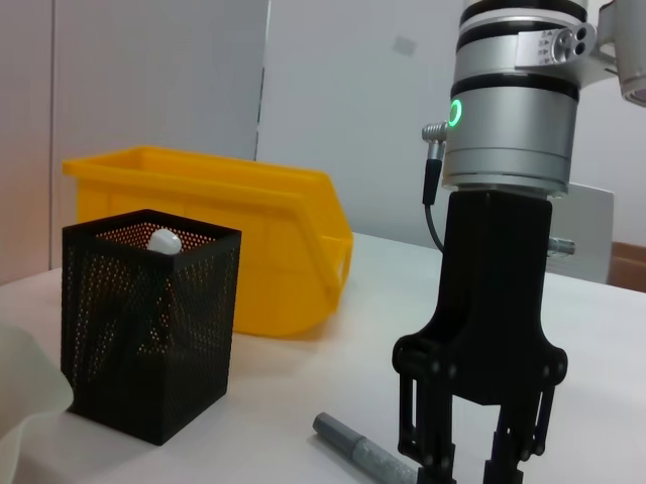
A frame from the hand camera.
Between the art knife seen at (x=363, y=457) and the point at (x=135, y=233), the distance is 0.195 m.
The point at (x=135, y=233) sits 0.392 m from the camera.
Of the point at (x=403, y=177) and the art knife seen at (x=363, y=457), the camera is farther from the point at (x=403, y=177).
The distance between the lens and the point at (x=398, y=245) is 0.840 m.
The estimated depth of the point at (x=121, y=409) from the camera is 0.343 m.
